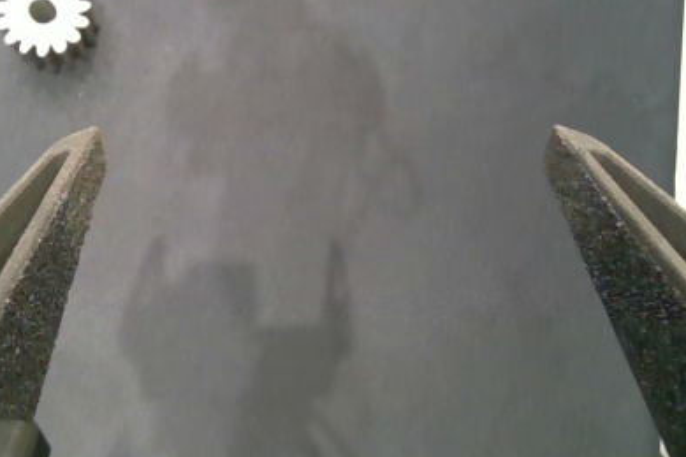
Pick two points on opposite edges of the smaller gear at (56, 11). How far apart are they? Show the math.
Real size ≈ 5.0 cm
Edge pixels: (0, 29), (89, 2)
Size in the image = √((89 - 0)² + (29 - 2)²) = 93 px
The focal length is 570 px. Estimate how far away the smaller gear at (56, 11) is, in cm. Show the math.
Distance from the camera = focal length × real size / size in the image = 570 × 5.0 / 93 = 30.6 cm
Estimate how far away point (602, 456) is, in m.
0.34
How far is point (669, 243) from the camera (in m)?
0.09
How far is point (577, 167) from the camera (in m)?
0.11
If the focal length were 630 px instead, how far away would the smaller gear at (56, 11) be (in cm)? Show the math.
Distance from the camera = focal length × real size / size in the image = 630 × 5.0 / 93 = 33.9 cm
